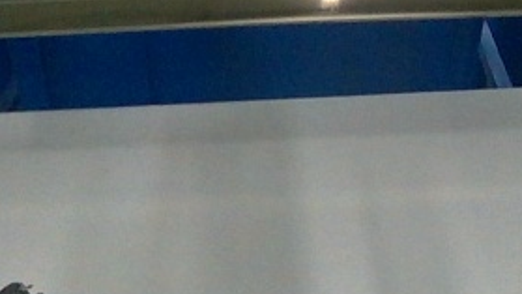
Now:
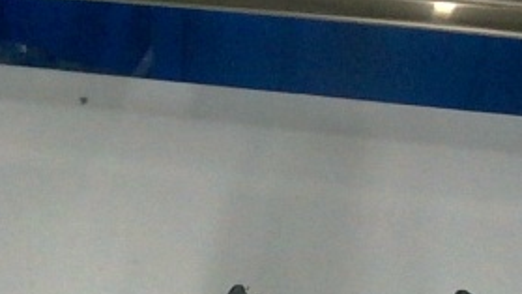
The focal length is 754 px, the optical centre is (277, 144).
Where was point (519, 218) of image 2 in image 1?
[393, 203]
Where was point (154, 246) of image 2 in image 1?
out of view
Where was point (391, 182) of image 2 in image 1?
[260, 186]
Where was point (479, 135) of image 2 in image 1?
[345, 122]
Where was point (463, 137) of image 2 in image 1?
[328, 127]
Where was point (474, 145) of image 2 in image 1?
[340, 133]
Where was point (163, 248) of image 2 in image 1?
out of view
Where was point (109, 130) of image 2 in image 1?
out of view
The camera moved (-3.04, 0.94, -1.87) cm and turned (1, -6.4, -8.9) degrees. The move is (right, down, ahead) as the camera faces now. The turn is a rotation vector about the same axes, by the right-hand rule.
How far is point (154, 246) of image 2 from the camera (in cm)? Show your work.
In image 1: out of view, so can't triangulate
Estimated depth ≈ 36.5 cm
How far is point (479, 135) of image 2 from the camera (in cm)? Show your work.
In image 1: (345, 122)
Lens distortion: small
With the camera's turn undone = (345, 122) rotated by (-1, 6.4, 8.9) degrees = (432, 152)
Shift in x = 432 - 479 = -47 px
Pixels from centre = 432 - 277 = 155 px
Depth = (focal length · move right - pixels from centre · move ahead) / shift = (754 · (-3.04) - 155 · (-1.87)) / (-47) = (-2292.16 - (-289.85)) / (-47) = -2002.31 / (-47) = 42.6 cm
